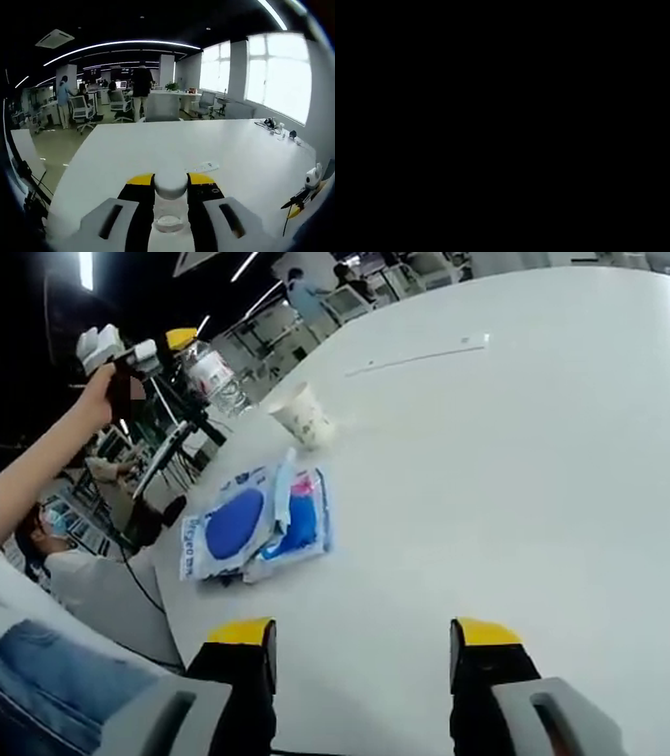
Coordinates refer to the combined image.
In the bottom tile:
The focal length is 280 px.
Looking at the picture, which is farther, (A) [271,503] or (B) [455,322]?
(B) [455,322]

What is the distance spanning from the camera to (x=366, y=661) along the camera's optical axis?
0.16 meters

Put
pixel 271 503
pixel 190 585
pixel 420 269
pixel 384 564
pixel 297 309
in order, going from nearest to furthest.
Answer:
pixel 384 564
pixel 271 503
pixel 190 585
pixel 420 269
pixel 297 309

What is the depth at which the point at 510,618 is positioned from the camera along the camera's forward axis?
0.12 meters

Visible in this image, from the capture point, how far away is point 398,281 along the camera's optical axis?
302.1 cm

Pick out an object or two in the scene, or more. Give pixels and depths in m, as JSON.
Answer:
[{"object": "paper cup", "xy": [303, 414], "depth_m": 0.349}, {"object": "table", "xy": [552, 455], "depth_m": 0.161}, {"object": "bottle", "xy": [210, 374], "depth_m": 0.332}, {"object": "thin white strip", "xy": [415, 357], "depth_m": 0.400}]

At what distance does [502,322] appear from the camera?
31.7 centimetres

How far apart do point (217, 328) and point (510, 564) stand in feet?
19.97

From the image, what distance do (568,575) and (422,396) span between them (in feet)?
0.89

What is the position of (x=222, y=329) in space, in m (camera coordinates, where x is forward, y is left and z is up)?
(4.434, 2.360, 3.482)

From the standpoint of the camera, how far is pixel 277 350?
14.618 ft

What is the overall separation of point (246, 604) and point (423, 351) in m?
0.46

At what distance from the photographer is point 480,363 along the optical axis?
28.4 cm

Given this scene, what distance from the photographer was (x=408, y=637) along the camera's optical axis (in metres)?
0.16

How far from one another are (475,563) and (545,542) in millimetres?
49

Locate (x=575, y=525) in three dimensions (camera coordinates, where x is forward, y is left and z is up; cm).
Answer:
(12.4, -15.0, -1.5)

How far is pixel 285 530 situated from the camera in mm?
244

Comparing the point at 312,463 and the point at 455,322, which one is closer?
the point at 312,463
